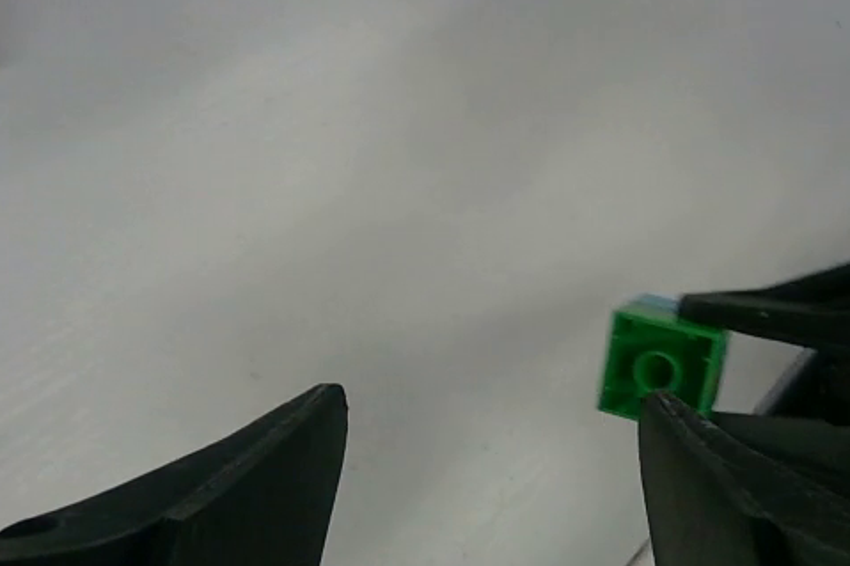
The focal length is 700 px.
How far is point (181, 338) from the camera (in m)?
0.28
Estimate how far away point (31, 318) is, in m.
0.25
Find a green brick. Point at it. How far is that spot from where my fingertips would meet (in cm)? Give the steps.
Where the fingertips would meet: pixel (487, 402), depth ≈ 14.9 cm
Green brick: pixel (655, 352), depth ≈ 20.0 cm
Ahead = object depth - fingertip depth = 20.0 - 14.9 = 5.1 cm
Right of the fingertips ≈ 4.7 cm
Down from the fingertips ≈ -0.9 cm
Straight-line distance = sqrt(ahead^2 + right^2 + down^2) = sqrt(5.1^2 + 4.7^2 + (-0.9)^2) = 7.0 cm
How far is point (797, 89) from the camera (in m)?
0.51
